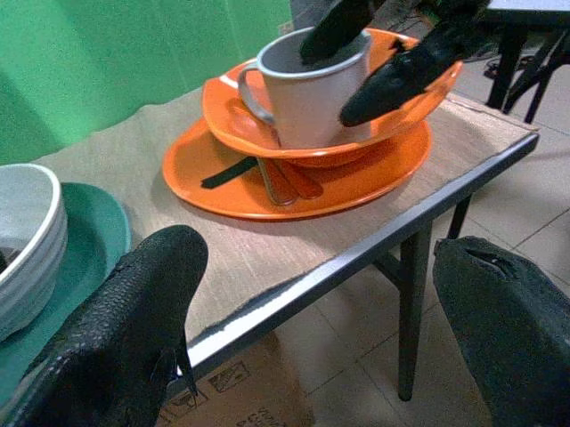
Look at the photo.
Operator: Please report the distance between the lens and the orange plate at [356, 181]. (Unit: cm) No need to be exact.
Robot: 26
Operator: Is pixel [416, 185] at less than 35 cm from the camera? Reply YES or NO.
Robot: YES
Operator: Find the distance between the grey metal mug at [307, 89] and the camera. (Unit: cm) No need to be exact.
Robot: 23
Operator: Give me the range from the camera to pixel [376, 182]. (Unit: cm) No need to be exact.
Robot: 25
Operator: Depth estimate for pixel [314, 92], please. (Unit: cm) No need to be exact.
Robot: 23
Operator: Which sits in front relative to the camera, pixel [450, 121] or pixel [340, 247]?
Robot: pixel [340, 247]
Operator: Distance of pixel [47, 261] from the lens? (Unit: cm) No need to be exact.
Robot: 21
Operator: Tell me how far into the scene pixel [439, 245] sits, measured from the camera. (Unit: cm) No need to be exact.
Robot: 10
